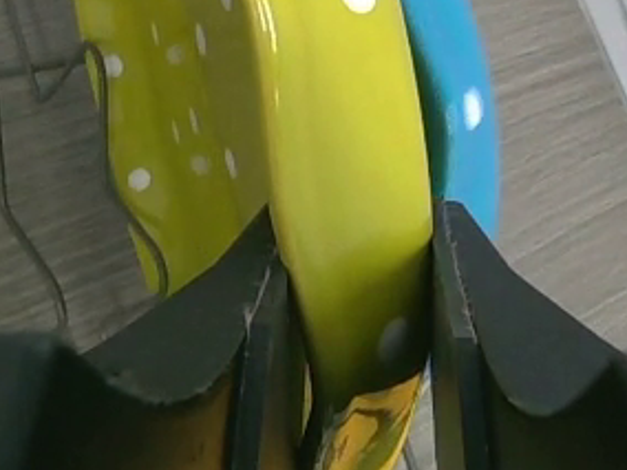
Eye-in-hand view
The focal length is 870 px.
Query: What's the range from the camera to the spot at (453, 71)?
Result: approximately 17.6 cm
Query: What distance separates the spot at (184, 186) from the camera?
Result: approximately 25.1 cm
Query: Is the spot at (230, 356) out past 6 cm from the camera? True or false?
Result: true
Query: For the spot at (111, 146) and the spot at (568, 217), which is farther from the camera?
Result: the spot at (568, 217)
